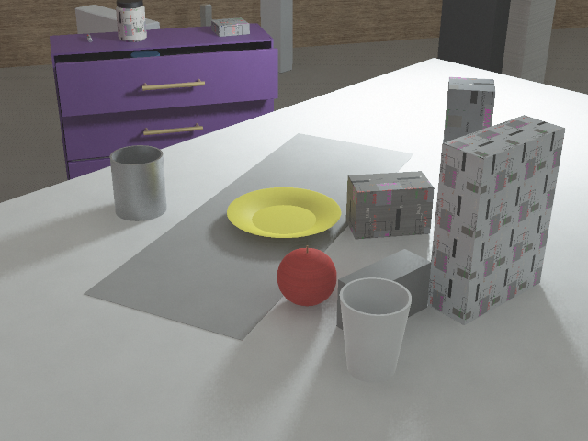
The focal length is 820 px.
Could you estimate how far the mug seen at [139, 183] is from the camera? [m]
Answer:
About 1.26 meters
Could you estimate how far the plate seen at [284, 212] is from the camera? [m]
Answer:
About 1.31 meters
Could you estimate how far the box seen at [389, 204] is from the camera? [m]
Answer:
About 1.22 meters
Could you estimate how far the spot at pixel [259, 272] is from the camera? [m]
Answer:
About 1.15 meters
